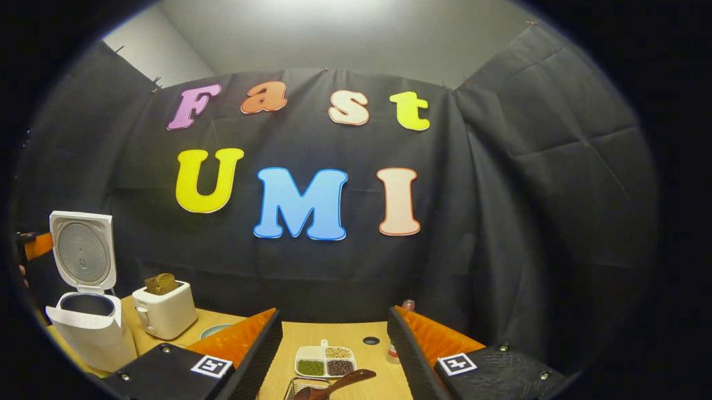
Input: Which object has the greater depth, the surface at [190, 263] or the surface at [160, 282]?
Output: the surface at [190, 263]
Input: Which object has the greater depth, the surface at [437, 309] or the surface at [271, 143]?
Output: the surface at [271, 143]
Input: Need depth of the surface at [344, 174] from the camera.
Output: 820 mm
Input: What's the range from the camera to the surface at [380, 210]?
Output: 810 mm
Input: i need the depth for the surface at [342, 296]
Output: 720 mm
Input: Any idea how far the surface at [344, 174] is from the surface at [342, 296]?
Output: 520 mm
